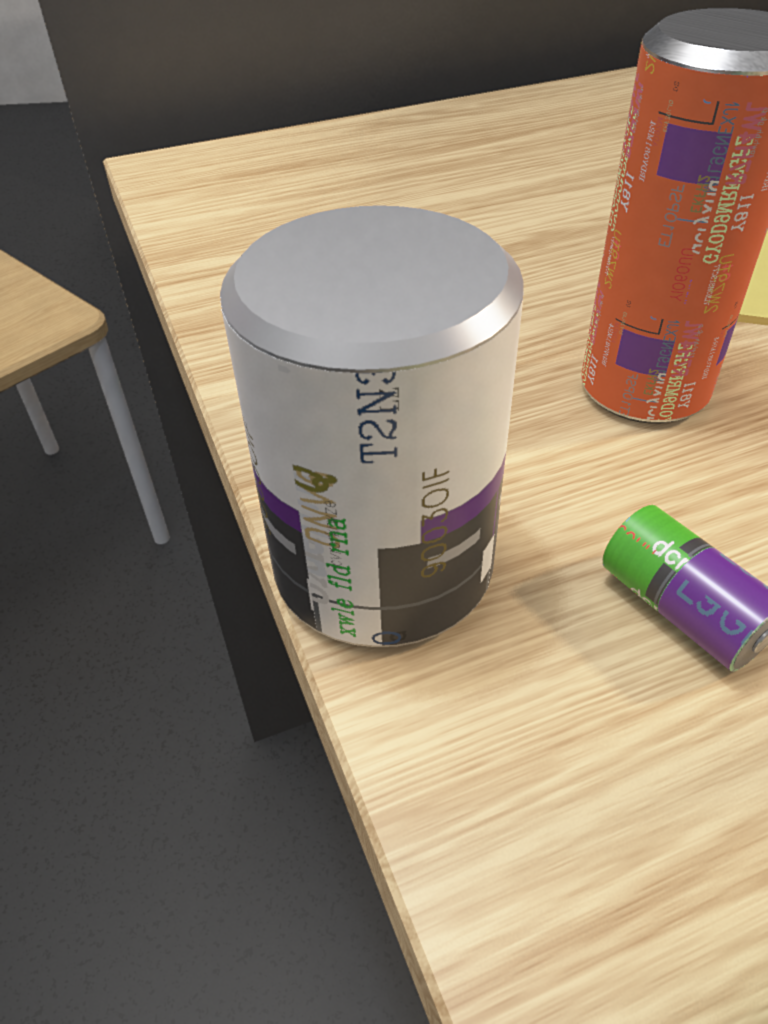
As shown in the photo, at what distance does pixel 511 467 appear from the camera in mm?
302

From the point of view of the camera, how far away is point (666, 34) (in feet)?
0.773

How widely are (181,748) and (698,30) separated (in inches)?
44.07

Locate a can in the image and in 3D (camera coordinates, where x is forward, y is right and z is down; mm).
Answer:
[376, 413], at (177, -2, -22)

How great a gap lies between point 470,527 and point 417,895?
9.4 centimetres

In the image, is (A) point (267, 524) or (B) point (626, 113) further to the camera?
(B) point (626, 113)

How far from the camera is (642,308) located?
282 mm

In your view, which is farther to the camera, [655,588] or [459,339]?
[655,588]

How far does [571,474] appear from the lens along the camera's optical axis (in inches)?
11.75

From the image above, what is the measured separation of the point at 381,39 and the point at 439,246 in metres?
0.484

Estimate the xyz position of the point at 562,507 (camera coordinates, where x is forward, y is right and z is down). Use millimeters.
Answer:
(286, 65, -2)

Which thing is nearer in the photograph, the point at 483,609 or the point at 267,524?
the point at 267,524

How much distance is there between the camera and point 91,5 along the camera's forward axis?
0.508 meters

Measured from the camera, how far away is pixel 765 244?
16.16 inches

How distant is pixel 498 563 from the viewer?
0.269 m

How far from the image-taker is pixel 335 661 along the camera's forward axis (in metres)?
0.243

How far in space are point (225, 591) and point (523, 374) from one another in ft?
2.131

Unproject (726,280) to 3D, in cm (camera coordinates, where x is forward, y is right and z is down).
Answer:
(27.0, 11.7, -7.9)
